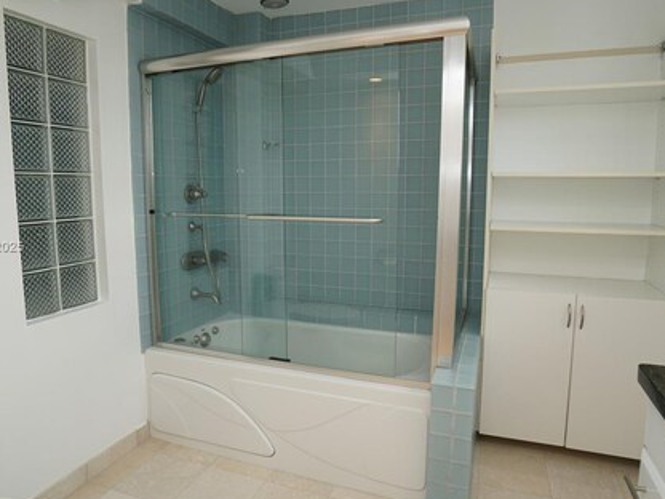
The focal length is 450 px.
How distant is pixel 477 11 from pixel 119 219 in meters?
2.21

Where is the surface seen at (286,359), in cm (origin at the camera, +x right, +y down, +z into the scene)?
(-22, 53, 222)

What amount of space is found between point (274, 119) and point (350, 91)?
444mm

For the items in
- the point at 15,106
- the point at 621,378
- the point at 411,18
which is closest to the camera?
the point at 15,106

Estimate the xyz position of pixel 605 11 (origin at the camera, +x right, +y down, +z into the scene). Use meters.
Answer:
(1.39, -1.21, 2.32)

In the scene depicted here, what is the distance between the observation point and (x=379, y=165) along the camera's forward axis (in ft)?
7.39

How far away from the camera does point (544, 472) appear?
85.5 inches

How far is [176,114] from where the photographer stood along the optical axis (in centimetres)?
240

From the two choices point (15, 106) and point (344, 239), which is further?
point (344, 239)

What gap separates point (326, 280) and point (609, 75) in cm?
185

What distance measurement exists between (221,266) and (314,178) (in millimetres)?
705

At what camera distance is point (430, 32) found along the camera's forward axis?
178 centimetres

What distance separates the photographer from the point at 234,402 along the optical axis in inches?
86.1

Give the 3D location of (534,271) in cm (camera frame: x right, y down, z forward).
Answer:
(113, 12, 255)

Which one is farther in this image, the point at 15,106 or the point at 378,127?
the point at 378,127

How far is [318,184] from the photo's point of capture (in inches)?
97.7

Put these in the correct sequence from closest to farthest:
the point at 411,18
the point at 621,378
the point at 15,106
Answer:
the point at 15,106 < the point at 621,378 < the point at 411,18

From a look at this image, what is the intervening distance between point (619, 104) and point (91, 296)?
9.13 ft

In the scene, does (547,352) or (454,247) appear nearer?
(454,247)

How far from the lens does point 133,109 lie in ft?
7.36

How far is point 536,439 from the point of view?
2.27 m

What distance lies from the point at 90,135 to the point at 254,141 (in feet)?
2.58

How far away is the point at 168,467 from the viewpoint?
2.19 meters
